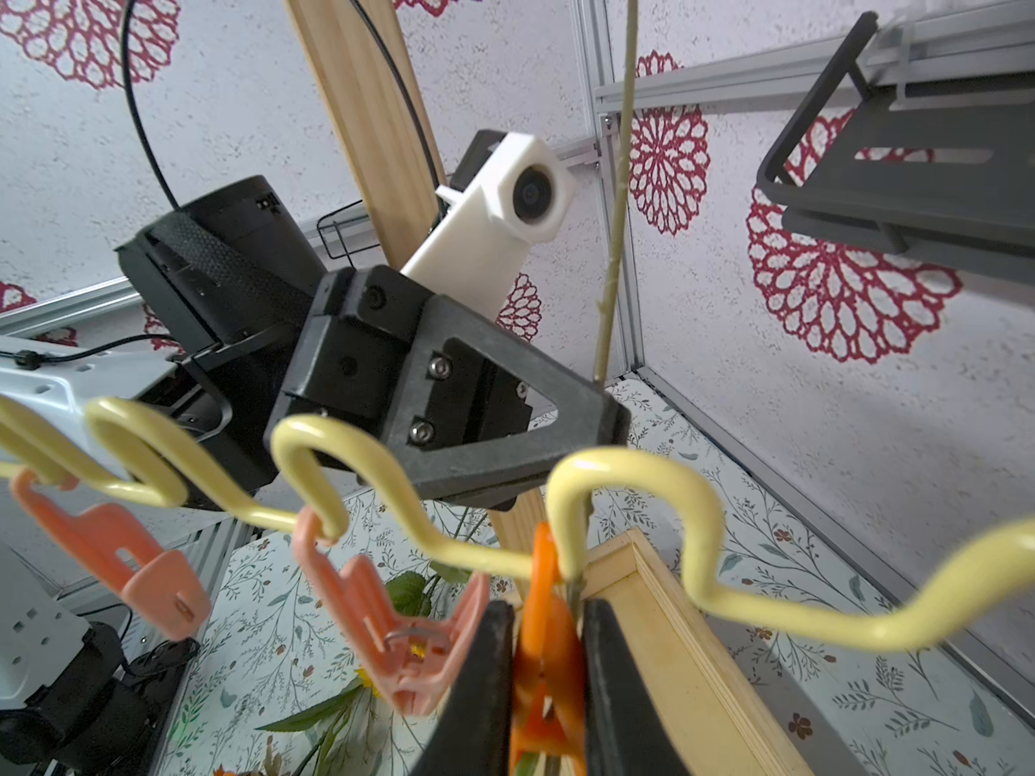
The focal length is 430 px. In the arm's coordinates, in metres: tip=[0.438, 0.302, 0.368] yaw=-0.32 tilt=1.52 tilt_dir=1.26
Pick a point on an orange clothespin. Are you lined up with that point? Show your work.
Orange clothespin: pixel (546, 661)
Spot straight below the gripper: (549, 627)
Error right in the picture ≈ 0.002 m
Error up in the picture ≈ -0.013 m
Picture right, in the arm's axes = (cos(yaw), sin(yaw)) = (cos(-0.32), sin(-0.32)) = (0.949, -0.315)
Picture up, in the arm's axes = (-sin(yaw), cos(yaw)) = (0.315, 0.949)
Move = error right × picture right + error up × picture up = 0.002 × (0.949, -0.315) + (-0.013) × (0.315, 0.949) = (-0.002, -0.013) m
New position = tip + move = (0.438, 0.302) + (-0.002, -0.013) = (0.436, 0.289) m
Distance to move = √((-0.002)² + (-0.013)²) = 0.013 m
Lined up (within 0.02 m)? 0.013 < 0.02, so yes
